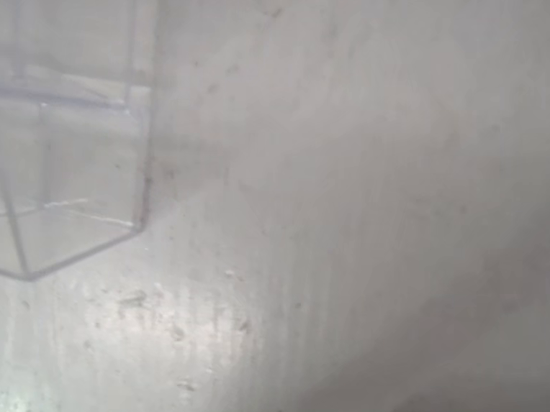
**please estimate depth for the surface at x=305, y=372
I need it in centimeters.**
10.3 cm

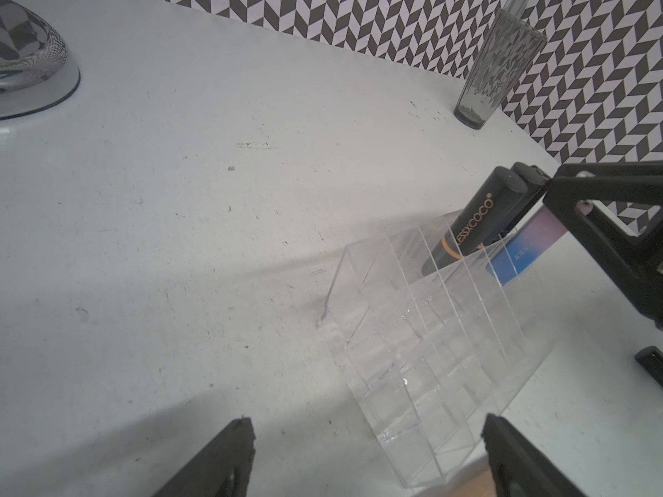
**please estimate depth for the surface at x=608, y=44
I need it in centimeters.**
48.8 cm

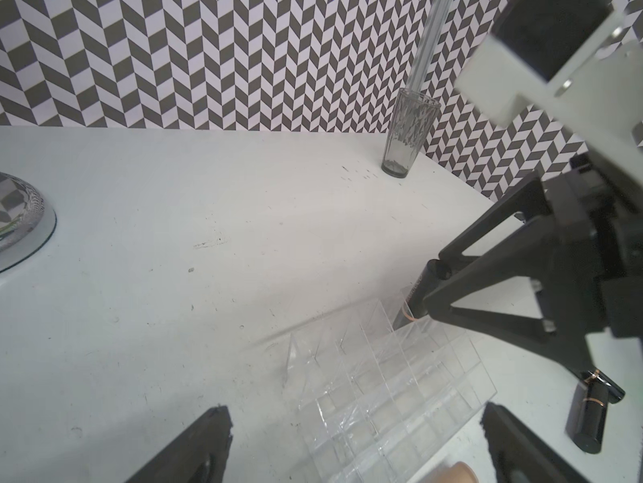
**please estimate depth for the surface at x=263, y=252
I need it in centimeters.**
32.5 cm

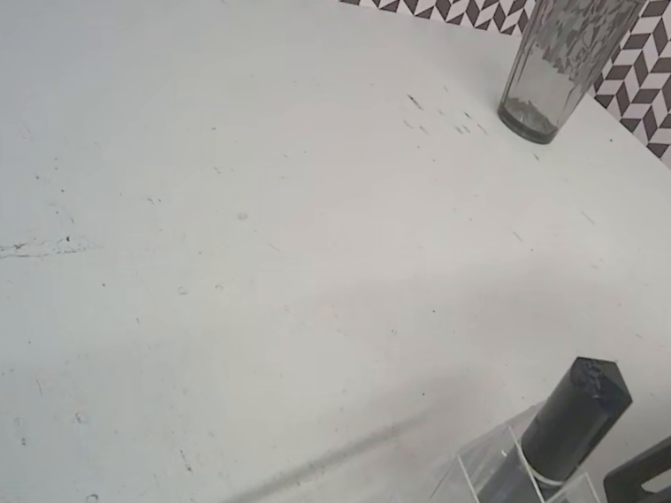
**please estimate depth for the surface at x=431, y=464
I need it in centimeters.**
25.5 cm

